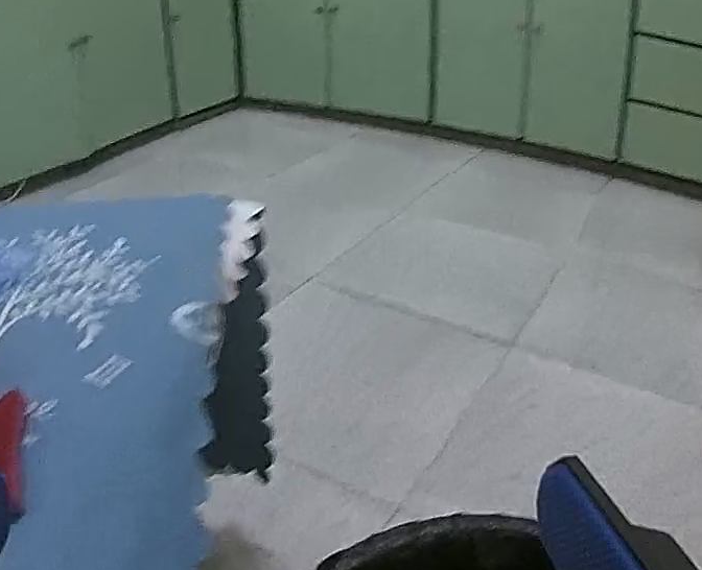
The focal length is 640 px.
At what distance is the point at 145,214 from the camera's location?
0.548 m

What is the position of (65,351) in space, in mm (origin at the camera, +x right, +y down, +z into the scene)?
(-178, 42, 372)

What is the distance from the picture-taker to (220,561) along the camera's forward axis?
794 millimetres

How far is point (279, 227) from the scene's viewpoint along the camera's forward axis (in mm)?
1694

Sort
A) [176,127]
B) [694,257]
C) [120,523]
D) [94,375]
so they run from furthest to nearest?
1. [176,127]
2. [694,257]
3. [94,375]
4. [120,523]

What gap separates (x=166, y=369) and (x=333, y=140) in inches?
81.81

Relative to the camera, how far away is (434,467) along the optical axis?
96.0 centimetres

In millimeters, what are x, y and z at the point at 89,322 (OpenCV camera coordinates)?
(-173, 25, 400)

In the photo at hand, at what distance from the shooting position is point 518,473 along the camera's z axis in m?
0.944

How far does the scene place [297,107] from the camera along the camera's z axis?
2.663m

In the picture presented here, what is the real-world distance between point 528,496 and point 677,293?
79.3cm

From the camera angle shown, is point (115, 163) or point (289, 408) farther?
point (115, 163)

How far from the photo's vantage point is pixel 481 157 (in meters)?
2.191

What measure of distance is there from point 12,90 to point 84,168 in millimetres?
439

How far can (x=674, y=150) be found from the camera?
1.916 metres

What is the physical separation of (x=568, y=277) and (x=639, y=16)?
3.233 feet

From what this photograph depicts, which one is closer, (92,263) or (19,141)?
(92,263)

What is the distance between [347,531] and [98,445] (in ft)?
2.048

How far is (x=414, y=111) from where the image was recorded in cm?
238.1

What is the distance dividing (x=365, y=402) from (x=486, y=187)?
3.554 feet

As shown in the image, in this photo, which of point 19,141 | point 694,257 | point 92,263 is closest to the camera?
point 92,263

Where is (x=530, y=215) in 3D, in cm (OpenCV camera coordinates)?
(51.3, -19.6, 177.5)

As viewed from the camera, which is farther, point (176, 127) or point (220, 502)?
point (176, 127)
